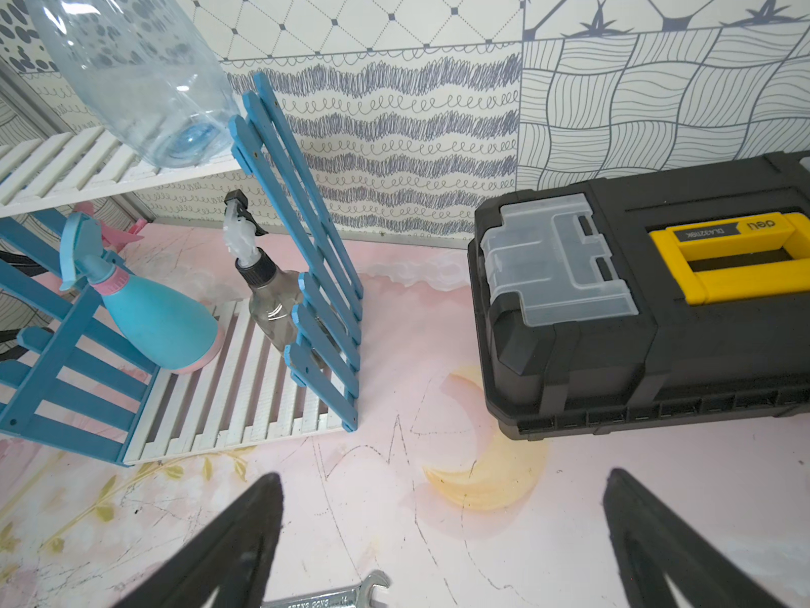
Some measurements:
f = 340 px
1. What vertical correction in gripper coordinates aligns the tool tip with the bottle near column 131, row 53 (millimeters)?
119 mm up
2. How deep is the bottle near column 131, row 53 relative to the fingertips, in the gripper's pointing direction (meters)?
0.183 m
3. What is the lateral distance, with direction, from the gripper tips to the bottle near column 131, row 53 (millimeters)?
190 mm left
